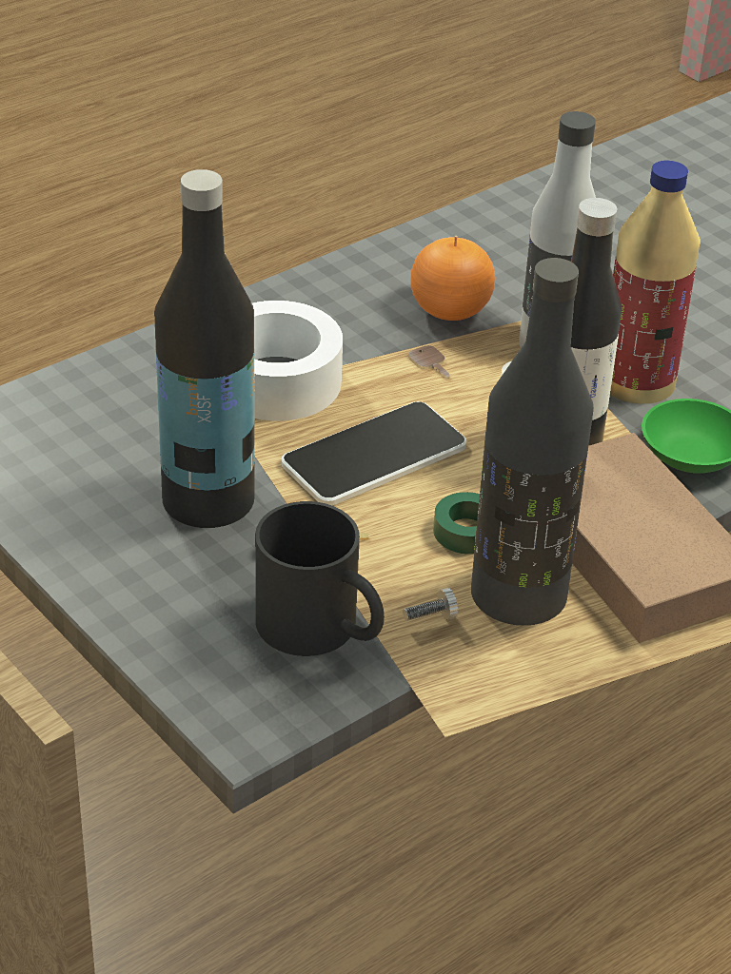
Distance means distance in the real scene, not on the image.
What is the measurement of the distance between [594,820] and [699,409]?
0.748 m

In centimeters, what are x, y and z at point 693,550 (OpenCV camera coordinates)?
(25.5, 4.9, 150.8)

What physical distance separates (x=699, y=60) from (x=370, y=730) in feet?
8.266

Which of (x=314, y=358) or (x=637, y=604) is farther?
(x=314, y=358)

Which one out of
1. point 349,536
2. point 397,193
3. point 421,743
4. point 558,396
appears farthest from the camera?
point 397,193

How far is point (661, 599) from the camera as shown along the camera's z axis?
1.463 m

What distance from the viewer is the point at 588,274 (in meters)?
1.548

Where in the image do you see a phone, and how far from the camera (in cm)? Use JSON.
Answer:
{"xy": [373, 453], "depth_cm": 163.5}

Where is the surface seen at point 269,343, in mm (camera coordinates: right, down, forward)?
(-86, -129, 1741)

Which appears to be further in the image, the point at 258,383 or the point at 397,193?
the point at 397,193

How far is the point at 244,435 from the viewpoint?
1.526 meters

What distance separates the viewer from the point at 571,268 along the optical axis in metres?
1.330

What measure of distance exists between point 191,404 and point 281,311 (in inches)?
10.18

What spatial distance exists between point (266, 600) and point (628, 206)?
73.4cm

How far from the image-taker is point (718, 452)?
1659mm

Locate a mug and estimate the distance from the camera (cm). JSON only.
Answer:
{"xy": [310, 594], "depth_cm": 141.8}

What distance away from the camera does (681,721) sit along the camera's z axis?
7.864ft

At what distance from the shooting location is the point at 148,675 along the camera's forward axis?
1.436 m

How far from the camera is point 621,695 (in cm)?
242.7
